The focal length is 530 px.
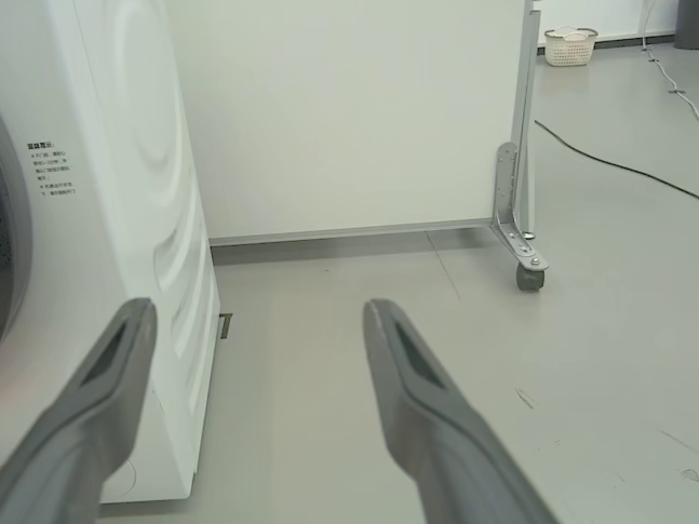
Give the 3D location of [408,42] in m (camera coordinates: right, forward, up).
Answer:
(0.088, 0.914, 0.349)

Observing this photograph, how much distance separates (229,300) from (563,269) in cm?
60.7

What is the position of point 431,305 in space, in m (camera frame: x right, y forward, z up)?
(0.136, 0.958, -0.076)

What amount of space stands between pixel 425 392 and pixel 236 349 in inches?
31.69

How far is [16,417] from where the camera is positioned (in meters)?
0.47

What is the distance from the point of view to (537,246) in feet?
3.70

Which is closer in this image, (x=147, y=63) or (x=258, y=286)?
(x=147, y=63)

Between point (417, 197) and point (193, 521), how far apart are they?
69.1 centimetres

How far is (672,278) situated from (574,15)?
2.58 metres

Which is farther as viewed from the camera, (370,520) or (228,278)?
(228,278)

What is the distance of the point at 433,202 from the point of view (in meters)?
1.04

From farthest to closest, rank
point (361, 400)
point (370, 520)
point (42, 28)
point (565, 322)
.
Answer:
point (565, 322) > point (361, 400) > point (370, 520) > point (42, 28)

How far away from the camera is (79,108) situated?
0.37 m

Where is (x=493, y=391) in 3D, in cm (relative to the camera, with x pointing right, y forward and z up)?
(18.9, 75.4, -17.6)

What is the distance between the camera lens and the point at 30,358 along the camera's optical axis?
1.456 feet

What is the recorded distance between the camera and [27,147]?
0.37m

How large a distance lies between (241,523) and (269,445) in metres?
0.12

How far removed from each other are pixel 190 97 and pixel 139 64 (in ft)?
1.25

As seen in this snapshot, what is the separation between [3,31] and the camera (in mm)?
336

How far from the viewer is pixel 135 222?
46.0 cm

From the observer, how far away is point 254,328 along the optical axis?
0.91 metres

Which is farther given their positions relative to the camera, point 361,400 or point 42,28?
point 361,400

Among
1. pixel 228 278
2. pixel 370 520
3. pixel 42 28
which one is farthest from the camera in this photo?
pixel 228 278
